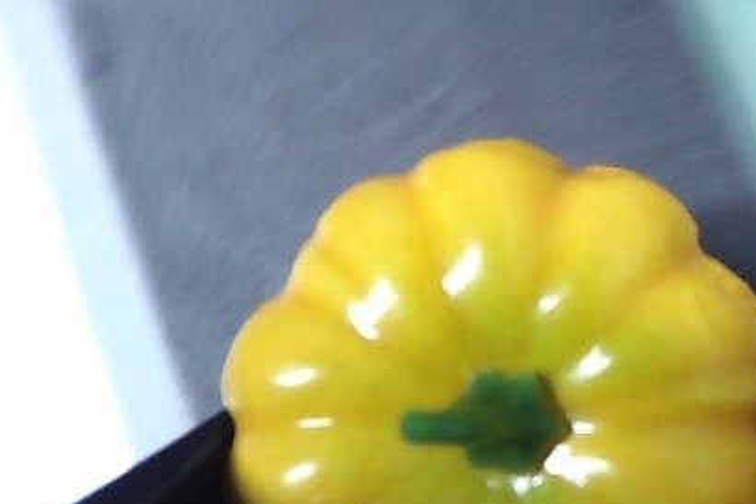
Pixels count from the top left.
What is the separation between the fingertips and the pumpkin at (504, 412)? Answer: Distance from the claw tips to the pumpkin at (504, 412) is estimated at 2.9 cm.
